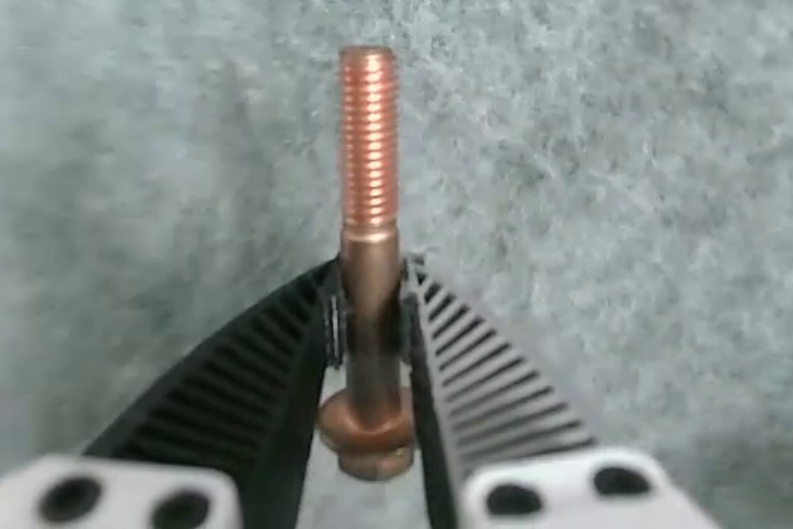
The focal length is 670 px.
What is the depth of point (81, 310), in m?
0.211
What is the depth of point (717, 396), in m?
0.185
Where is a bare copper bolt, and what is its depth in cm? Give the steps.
Location: (366, 156)
Opposite edges: (365, 47), (365, 478)
Apparent size = 478 − 47 = 431 px
Real size ≈ 7.9 cm
Depth = focal length × real size / apparent size = 670 × 7.9 / 431 = 12.3 cm
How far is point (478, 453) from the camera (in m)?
0.080
